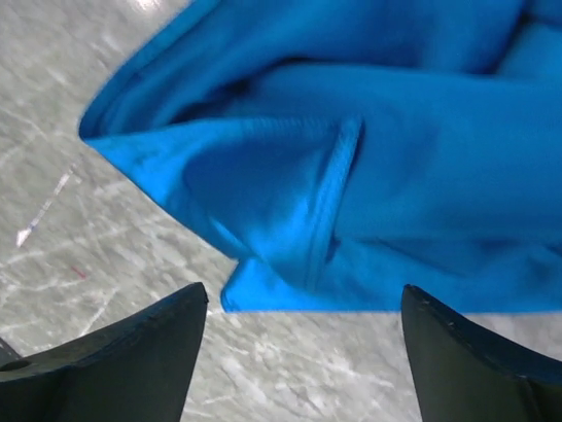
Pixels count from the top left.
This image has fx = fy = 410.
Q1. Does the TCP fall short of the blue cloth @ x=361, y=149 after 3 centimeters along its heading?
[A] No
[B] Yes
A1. [B] Yes

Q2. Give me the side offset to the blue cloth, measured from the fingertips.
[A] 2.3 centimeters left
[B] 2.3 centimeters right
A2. [B] 2.3 centimeters right

